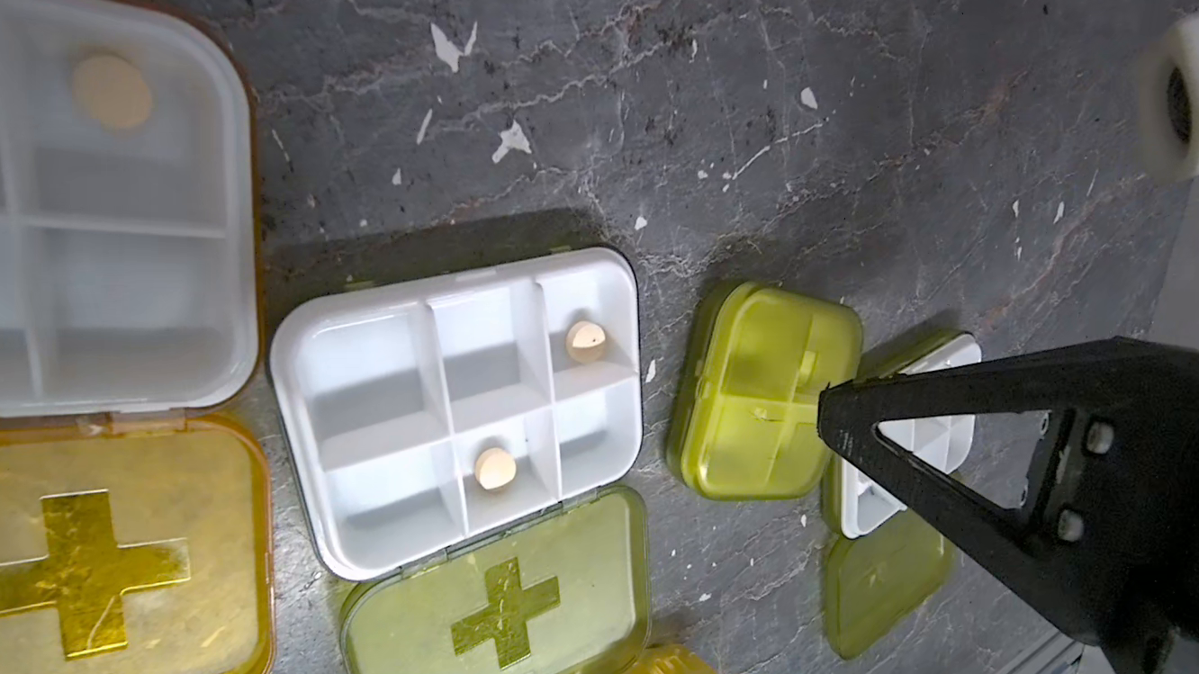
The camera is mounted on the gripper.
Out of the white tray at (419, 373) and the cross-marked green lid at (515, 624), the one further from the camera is the cross-marked green lid.
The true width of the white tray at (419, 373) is 0.089 m.
